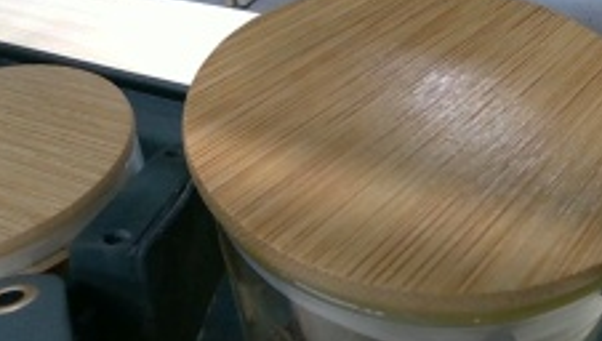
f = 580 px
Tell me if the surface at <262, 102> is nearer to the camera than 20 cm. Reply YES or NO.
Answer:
YES
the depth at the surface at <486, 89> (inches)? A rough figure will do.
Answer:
3 in
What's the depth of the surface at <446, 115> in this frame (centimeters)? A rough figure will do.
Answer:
7 cm
